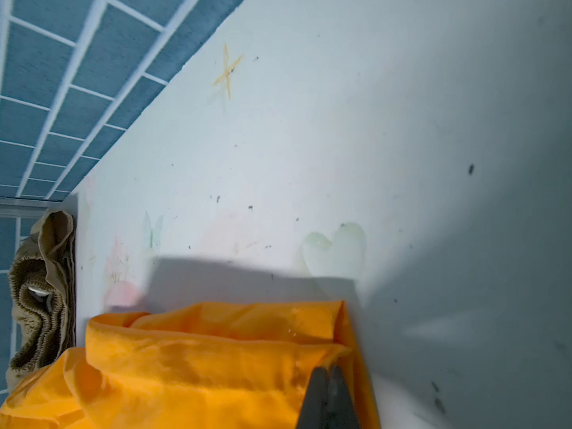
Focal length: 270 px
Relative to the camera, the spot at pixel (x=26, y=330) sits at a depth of 0.467m.
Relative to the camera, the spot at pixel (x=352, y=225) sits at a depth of 0.106m.
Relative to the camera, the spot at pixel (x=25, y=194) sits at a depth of 0.570m.
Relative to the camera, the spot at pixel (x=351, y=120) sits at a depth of 0.111m.
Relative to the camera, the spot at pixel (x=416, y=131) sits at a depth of 0.090m.
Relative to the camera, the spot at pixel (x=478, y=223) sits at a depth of 0.074m.
